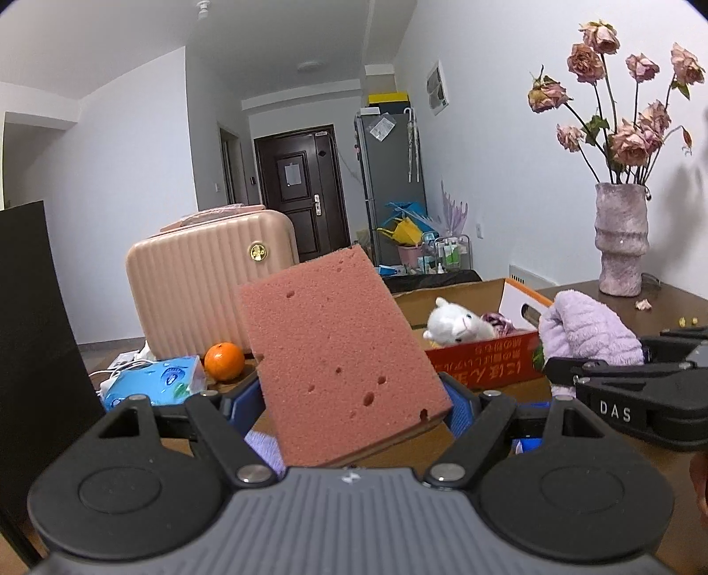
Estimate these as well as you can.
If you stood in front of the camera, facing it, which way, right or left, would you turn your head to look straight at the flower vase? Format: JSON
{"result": "left"}
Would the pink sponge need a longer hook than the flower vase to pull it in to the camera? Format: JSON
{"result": "no"}
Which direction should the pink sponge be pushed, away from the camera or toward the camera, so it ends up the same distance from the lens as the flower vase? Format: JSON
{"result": "away from the camera"}
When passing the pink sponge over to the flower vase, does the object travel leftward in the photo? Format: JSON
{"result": "no"}
